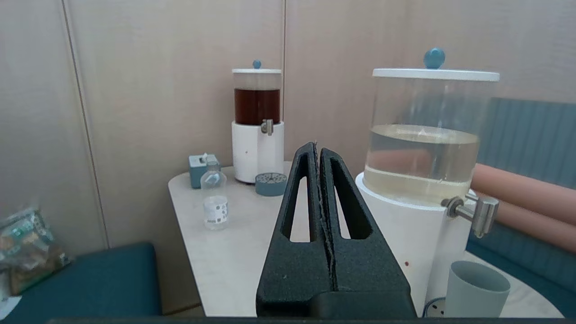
camera-to-spot at x=255, y=65 distance ... 1113 millimeters
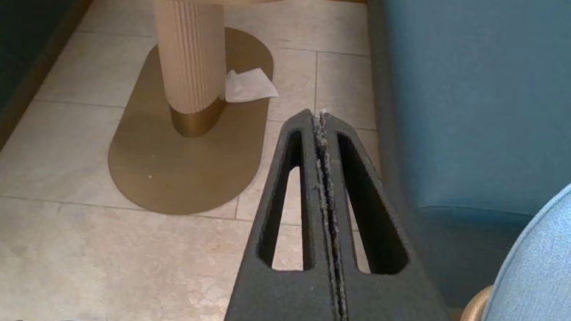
camera-to-spot at x=111, y=88 distance ... 1311 millimeters
